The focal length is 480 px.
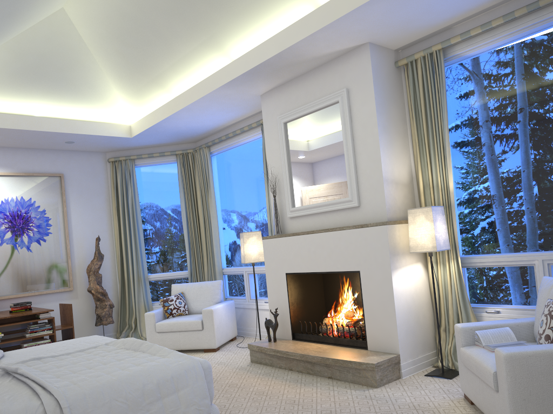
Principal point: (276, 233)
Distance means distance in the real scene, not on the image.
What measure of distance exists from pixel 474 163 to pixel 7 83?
442 centimetres

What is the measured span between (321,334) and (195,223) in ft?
8.94

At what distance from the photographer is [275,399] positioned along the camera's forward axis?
10.6 ft

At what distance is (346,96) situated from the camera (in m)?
3.77

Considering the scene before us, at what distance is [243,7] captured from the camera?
3.69m

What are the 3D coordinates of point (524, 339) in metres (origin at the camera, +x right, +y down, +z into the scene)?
(1.44, 0.62, 2.78)

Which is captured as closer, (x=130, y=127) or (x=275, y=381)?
(x=275, y=381)

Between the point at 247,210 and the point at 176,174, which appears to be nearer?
the point at 247,210

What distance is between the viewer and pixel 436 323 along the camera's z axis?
368 centimetres

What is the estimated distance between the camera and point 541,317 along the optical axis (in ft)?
8.14

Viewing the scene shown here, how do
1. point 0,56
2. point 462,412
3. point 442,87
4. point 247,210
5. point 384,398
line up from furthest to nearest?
1. point 247,210
2. point 0,56
3. point 442,87
4. point 384,398
5. point 462,412

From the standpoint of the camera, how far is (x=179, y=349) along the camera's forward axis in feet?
16.5

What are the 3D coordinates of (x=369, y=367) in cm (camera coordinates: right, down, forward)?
(64, 93, 328)

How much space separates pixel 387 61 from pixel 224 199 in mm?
2892

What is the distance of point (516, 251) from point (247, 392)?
7.03ft

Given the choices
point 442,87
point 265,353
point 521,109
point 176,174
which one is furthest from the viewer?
point 176,174

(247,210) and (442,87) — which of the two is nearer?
(442,87)

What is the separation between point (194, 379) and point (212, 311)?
2.71 m

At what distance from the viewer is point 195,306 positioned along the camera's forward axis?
542 centimetres

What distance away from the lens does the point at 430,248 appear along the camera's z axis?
333 centimetres

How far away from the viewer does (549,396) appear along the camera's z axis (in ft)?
6.97

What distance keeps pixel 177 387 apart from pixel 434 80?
2.85m

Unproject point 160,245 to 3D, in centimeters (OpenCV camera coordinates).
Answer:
(-155, 17, 639)
